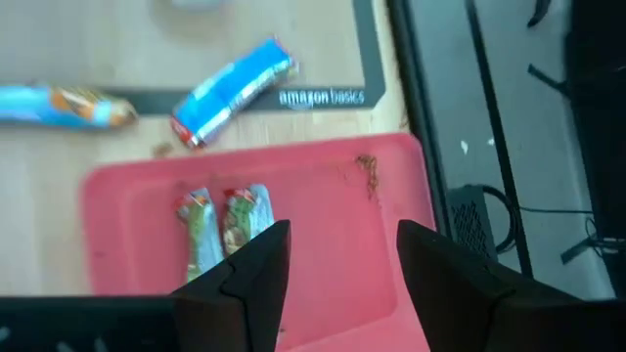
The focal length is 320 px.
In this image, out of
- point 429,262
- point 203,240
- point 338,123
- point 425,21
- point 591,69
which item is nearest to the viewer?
point 429,262

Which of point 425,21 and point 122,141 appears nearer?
point 122,141

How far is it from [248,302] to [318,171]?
25.4 cm

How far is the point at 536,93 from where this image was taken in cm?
165.3

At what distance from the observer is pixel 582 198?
166.8 cm

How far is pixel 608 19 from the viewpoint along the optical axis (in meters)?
1.575

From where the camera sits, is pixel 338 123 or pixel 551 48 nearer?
pixel 338 123

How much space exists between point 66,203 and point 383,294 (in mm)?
291

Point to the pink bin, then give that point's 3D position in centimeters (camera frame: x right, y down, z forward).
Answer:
[323, 186], at (0.9, 0.8, 31.1)

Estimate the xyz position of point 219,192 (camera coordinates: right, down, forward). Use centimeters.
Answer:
(-8.4, 1.2, 27.9)

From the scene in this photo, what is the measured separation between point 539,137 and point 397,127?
5.475 ft

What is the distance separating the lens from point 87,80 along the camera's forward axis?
0.257m

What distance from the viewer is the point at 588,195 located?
1671 millimetres

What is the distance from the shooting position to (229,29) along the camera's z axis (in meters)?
0.300

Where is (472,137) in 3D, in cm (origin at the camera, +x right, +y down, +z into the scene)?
(74.2, -19.1, 147.5)

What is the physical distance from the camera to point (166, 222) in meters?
0.264

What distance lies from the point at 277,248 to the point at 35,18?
30.8cm

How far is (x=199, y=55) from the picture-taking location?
0.946ft
